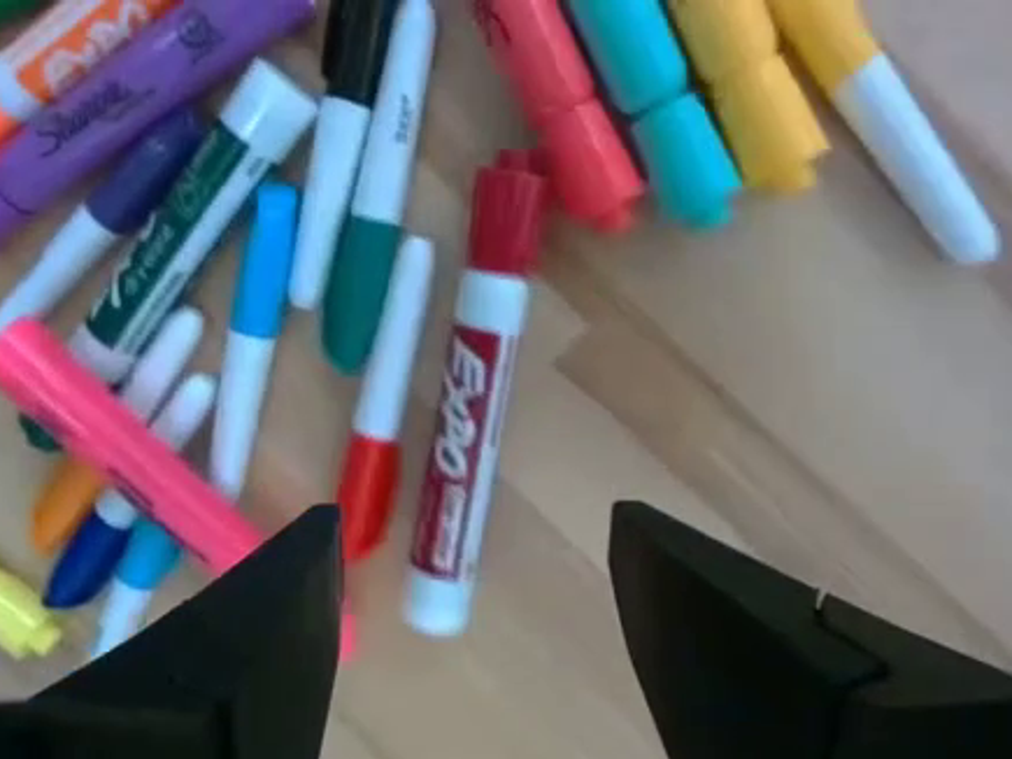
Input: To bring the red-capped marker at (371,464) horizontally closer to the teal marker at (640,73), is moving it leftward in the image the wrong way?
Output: Yes
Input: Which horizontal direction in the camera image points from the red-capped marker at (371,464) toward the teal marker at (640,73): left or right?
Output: Right
